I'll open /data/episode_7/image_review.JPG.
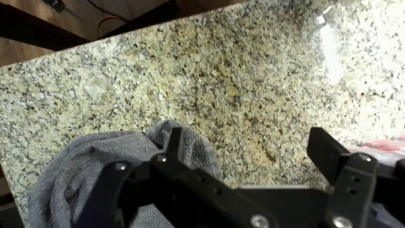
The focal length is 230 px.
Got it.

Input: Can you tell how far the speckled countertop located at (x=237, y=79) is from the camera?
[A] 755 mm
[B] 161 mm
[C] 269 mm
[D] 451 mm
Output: [D] 451 mm
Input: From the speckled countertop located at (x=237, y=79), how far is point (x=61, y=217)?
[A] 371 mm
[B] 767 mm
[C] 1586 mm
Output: [A] 371 mm
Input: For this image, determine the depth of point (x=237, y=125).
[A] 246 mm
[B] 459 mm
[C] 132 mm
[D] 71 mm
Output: [B] 459 mm
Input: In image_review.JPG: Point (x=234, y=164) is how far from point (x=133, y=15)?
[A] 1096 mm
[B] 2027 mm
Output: [A] 1096 mm
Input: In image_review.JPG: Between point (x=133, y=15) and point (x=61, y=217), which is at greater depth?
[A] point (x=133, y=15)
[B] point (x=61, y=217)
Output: [A] point (x=133, y=15)
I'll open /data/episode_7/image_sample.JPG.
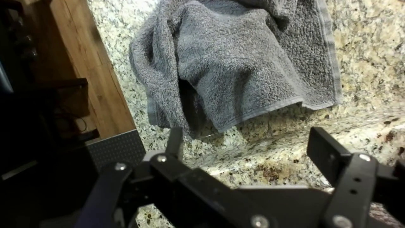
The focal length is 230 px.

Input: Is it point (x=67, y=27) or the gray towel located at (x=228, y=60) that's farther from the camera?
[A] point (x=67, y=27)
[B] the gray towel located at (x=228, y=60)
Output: [A] point (x=67, y=27)
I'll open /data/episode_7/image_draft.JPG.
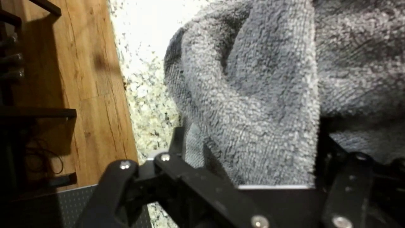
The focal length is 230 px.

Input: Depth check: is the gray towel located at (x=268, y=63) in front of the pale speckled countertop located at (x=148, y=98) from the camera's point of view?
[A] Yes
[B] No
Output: [A] Yes
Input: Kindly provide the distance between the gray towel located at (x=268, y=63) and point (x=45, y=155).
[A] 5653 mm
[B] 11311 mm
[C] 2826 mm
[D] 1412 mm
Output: [D] 1412 mm
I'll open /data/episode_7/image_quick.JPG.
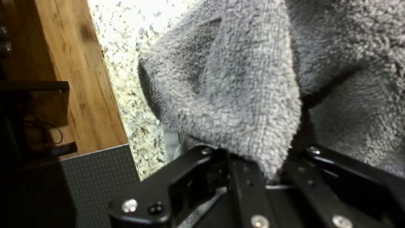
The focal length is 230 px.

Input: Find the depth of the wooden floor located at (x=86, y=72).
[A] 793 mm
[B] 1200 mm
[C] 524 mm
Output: [B] 1200 mm
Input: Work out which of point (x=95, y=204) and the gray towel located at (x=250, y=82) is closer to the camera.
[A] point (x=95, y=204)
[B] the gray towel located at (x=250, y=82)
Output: [B] the gray towel located at (x=250, y=82)
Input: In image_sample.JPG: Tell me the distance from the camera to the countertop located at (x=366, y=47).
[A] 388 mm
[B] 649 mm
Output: [A] 388 mm
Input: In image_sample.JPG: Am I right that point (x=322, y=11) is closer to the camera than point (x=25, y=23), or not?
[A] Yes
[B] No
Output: [A] Yes
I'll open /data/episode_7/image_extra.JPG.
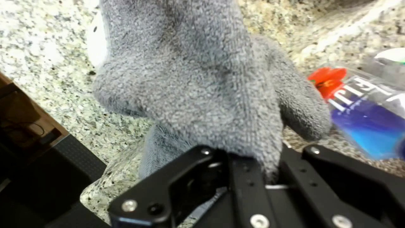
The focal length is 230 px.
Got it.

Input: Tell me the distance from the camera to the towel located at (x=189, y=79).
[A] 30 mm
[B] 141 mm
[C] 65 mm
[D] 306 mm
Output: [B] 141 mm
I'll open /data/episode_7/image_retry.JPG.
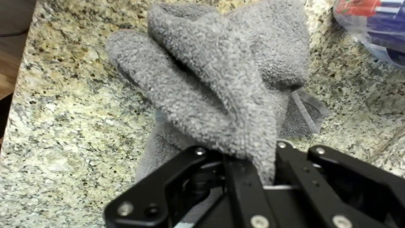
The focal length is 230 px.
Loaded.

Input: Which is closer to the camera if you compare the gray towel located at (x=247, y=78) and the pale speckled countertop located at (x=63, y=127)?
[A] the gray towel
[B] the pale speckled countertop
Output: [A] the gray towel
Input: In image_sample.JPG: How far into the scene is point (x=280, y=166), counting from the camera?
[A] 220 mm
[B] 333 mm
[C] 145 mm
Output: [B] 333 mm
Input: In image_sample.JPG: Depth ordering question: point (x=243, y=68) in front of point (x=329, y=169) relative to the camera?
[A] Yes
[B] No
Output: [B] No
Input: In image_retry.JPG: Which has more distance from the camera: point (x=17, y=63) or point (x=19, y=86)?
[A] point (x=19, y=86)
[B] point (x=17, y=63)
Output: [B] point (x=17, y=63)
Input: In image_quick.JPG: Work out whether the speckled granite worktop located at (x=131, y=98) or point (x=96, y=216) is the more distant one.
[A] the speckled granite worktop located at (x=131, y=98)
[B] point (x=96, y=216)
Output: [B] point (x=96, y=216)
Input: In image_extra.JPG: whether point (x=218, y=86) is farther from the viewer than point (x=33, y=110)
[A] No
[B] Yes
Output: [A] No
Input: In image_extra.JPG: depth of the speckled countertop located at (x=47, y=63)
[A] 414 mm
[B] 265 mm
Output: [A] 414 mm
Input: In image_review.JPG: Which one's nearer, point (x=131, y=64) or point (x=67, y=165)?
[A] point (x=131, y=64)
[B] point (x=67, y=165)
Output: [B] point (x=67, y=165)
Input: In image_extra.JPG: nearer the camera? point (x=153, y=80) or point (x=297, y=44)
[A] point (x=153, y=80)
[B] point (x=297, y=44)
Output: [A] point (x=153, y=80)
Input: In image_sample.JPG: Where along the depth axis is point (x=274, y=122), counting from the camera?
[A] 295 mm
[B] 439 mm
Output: [B] 439 mm
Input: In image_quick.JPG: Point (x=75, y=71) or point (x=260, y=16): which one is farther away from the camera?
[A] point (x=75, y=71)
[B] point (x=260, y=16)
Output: [A] point (x=75, y=71)
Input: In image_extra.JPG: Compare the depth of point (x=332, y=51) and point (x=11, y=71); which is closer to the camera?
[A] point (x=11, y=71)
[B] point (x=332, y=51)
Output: [B] point (x=332, y=51)
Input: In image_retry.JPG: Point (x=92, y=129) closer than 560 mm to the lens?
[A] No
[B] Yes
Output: [B] Yes
